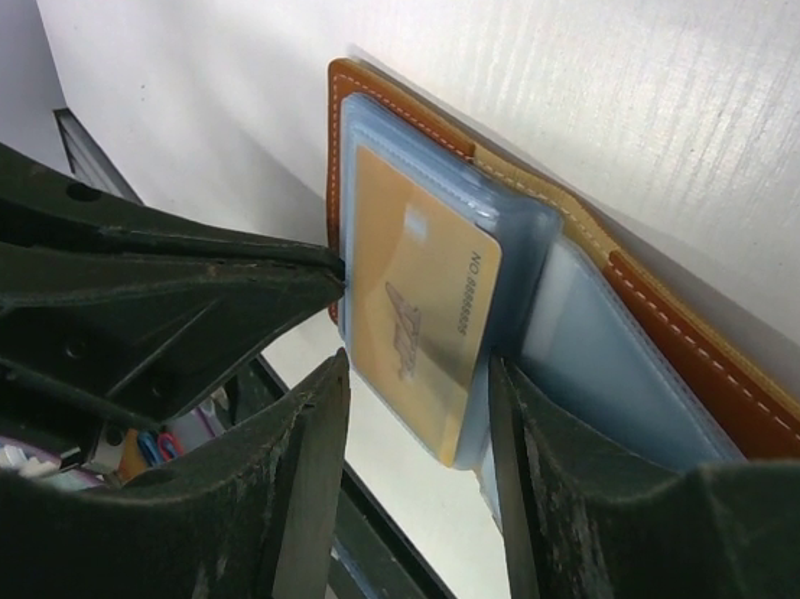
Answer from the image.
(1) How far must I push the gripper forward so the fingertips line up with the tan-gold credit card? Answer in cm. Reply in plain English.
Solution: Close to 1.5 cm.
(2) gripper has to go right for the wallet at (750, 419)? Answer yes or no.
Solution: Yes.
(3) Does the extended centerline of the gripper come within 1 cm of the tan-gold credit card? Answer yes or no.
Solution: No.
